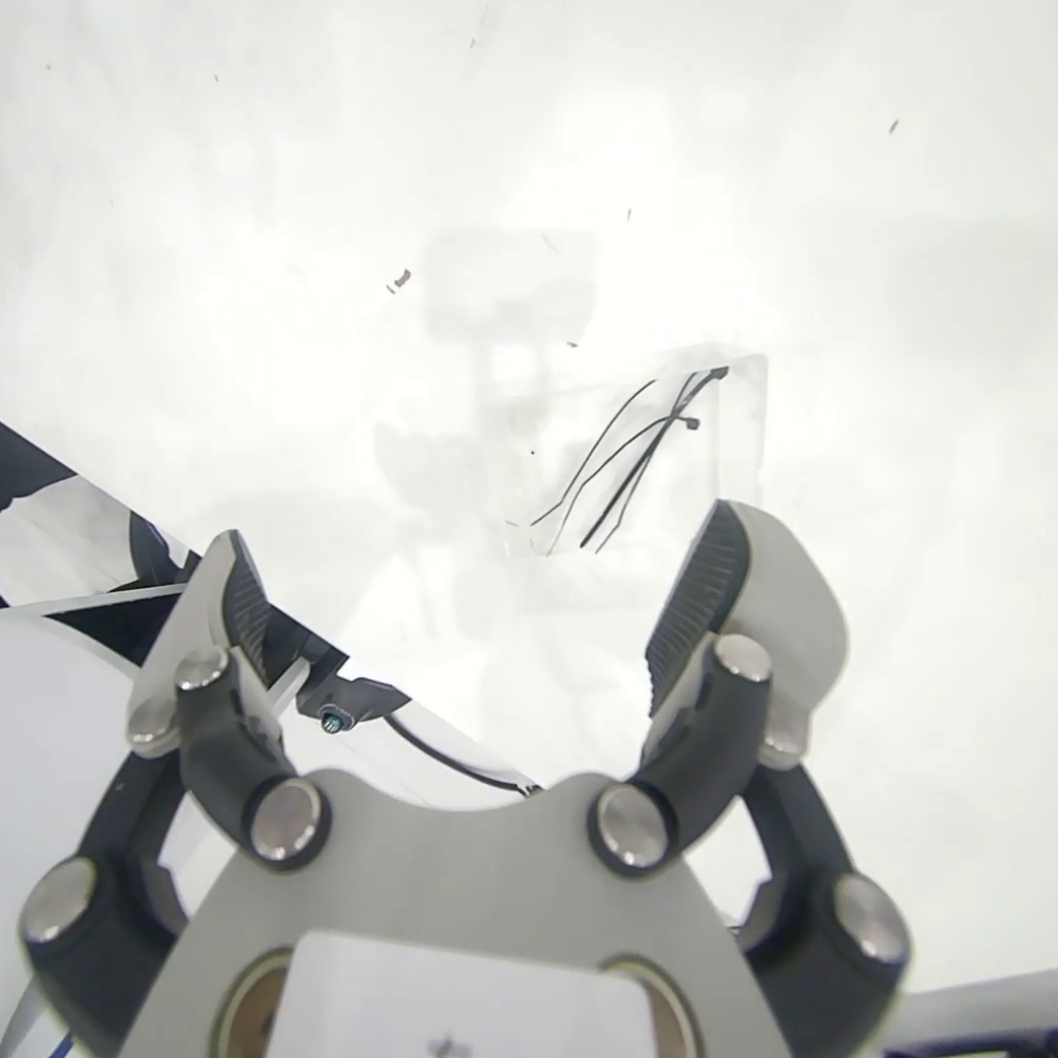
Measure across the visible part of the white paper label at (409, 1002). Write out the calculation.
Physical size: about 3.5 cm
Opposite edges: (281, 1002), (648, 1002)
Apparent size = 648 - 281 = 367 px
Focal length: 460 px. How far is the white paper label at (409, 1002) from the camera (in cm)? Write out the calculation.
Depth = focal length * physical size / apparent size = 460 * 3.5 / 367 = 4.4 cm
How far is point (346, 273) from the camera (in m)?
0.19
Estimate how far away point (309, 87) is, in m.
0.17
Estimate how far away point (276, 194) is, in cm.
18.7
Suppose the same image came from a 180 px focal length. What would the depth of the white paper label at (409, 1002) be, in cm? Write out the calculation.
Depth = focal length * physical size / apparent size = 180 * 3.5 / 367 = 1.7 cm
